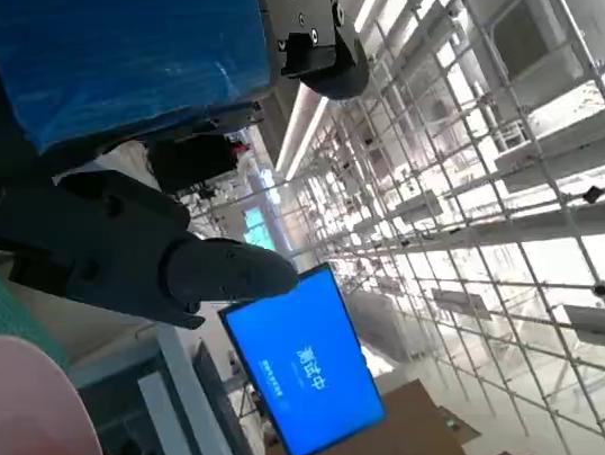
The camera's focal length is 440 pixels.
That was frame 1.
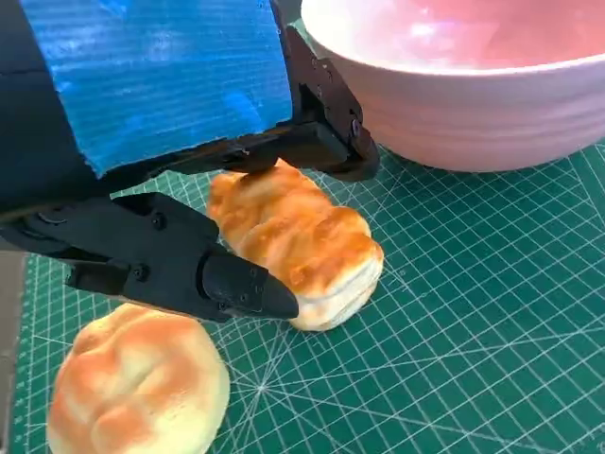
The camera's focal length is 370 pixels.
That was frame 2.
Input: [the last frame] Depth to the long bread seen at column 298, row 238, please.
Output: ~0.161 m
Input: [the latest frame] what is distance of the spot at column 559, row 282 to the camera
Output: ~0.176 m
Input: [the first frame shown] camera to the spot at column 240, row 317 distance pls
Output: ~1.071 m
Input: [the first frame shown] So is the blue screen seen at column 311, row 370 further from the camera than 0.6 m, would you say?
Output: Yes
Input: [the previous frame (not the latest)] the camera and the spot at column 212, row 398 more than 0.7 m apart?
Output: Yes
